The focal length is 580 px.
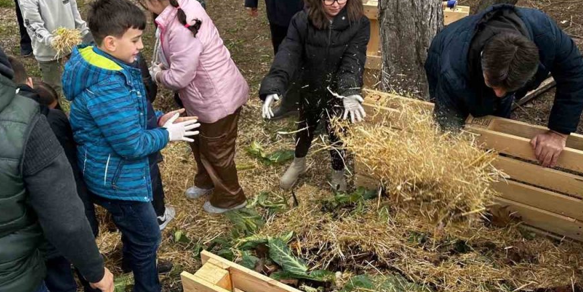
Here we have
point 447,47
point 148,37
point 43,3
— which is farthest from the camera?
point 148,37

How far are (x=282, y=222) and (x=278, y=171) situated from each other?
110 centimetres

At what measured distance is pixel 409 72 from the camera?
426 cm

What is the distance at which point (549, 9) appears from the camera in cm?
652

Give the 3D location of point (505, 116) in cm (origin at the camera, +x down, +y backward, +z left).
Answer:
(-18, -365, -134)

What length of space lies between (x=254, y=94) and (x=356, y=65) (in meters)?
2.01

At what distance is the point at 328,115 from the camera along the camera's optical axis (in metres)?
3.82

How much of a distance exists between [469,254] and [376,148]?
73cm

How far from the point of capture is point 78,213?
2.10m

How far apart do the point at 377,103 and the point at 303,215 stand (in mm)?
819

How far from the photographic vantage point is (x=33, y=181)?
76.4 inches

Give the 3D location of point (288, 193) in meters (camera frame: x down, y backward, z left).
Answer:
(0.35, -4.33, 0.02)

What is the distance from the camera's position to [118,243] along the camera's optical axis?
3.92 m

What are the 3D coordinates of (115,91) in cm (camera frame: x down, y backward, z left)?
(-25, -268, 82)

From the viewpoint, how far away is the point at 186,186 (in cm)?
458

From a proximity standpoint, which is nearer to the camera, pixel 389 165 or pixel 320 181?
pixel 389 165

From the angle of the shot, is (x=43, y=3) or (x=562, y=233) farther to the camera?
(x=43, y=3)

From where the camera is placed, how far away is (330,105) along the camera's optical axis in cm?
397

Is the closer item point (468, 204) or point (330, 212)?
point (468, 204)

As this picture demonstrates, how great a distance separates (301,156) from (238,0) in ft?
13.2

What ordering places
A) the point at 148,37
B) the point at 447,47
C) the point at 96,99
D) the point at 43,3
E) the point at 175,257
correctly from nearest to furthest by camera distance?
the point at 96,99 → the point at 447,47 → the point at 175,257 → the point at 43,3 → the point at 148,37

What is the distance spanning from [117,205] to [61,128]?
482mm

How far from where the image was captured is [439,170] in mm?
2958
